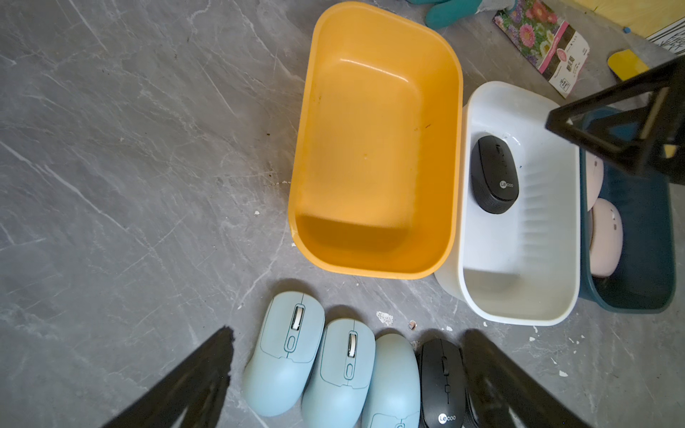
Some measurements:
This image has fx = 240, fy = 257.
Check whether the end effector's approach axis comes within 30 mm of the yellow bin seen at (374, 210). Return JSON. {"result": false}
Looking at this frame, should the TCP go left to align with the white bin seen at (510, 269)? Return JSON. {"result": false}
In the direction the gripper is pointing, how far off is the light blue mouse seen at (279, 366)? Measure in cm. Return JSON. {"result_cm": 7}
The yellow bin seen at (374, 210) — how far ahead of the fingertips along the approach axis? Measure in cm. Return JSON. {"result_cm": 19}
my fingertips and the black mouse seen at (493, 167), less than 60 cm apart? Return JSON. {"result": true}
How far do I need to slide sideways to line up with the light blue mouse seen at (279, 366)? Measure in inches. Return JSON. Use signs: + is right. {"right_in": -2}
